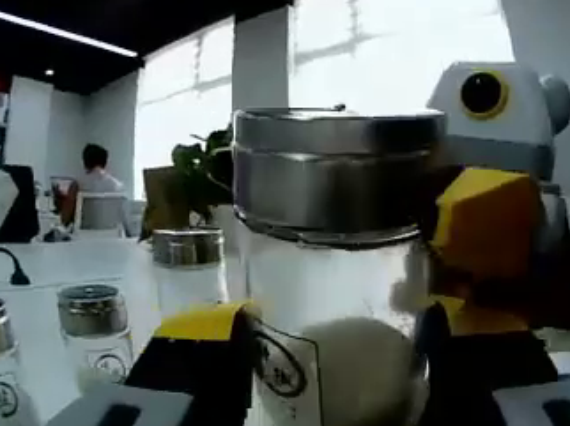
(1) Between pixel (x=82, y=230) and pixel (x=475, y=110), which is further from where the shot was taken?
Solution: pixel (x=82, y=230)
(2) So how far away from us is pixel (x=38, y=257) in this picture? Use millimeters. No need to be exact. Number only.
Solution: 771
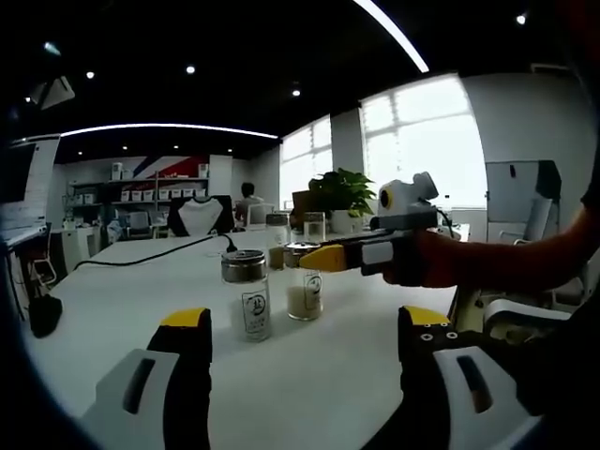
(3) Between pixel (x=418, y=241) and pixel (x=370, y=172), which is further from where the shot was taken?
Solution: pixel (x=370, y=172)
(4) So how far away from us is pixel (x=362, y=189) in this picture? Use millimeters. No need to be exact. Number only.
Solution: 1023
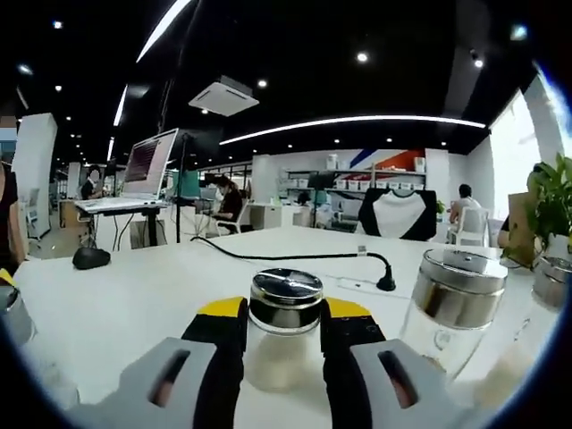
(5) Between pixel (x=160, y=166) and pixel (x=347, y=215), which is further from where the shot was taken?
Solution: pixel (x=347, y=215)
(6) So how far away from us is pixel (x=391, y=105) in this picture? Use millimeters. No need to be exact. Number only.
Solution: 2846
